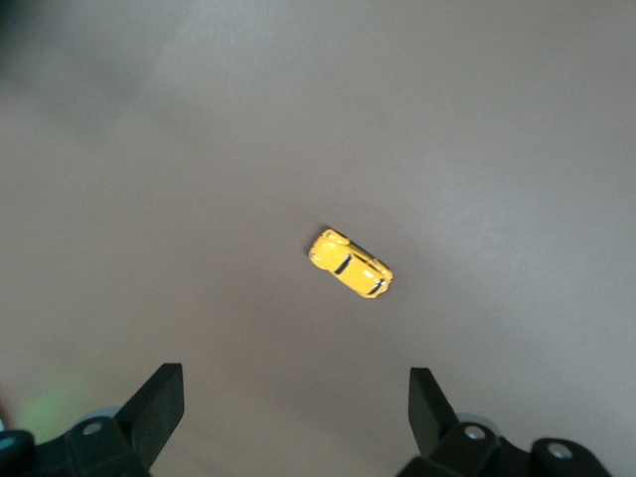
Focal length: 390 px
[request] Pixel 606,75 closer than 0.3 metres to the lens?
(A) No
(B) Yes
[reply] (A) No
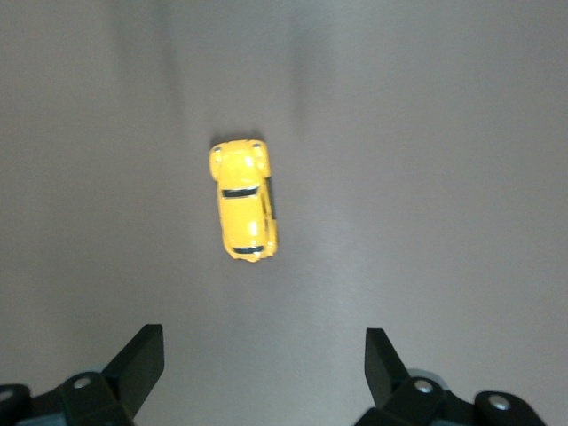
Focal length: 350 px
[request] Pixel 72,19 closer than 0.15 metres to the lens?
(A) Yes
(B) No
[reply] (B) No
